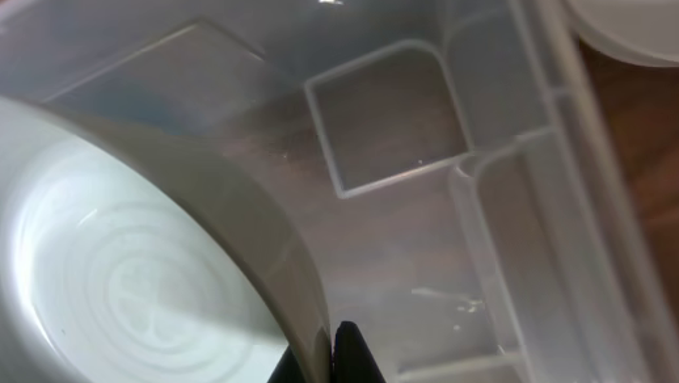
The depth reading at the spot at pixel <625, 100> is twenty centimetres.
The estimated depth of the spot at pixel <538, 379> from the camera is twenty-one centimetres.
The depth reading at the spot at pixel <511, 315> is twenty-two centimetres.
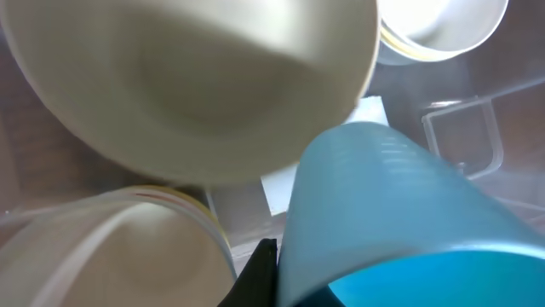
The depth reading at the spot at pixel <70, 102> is twelve centimetres.
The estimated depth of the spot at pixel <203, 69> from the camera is nineteen centimetres.
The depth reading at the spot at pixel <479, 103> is twenty-seven centimetres.
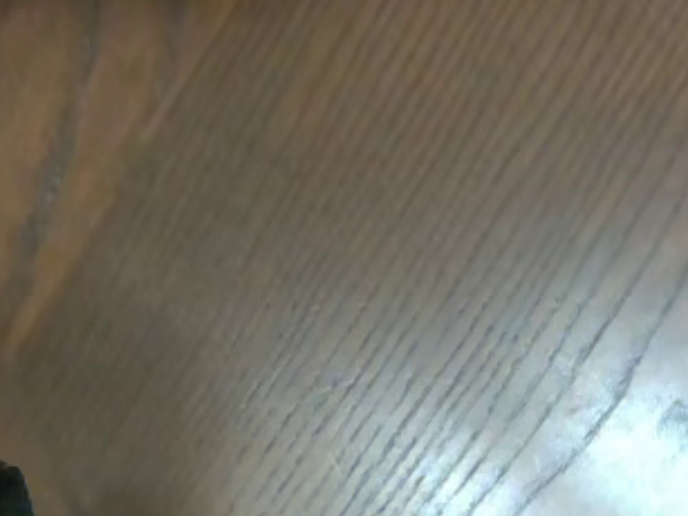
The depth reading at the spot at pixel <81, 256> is twenty-two centimetres.
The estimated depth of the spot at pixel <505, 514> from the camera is twenty-four centimetres.
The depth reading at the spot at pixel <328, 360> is twenty-three centimetres.
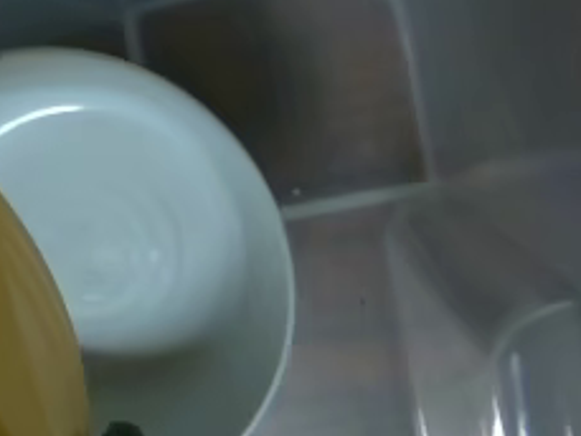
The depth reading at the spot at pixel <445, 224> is twenty-five centimetres.
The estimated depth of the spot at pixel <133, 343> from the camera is twenty-three centimetres.
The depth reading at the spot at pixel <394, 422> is twenty-seven centimetres.
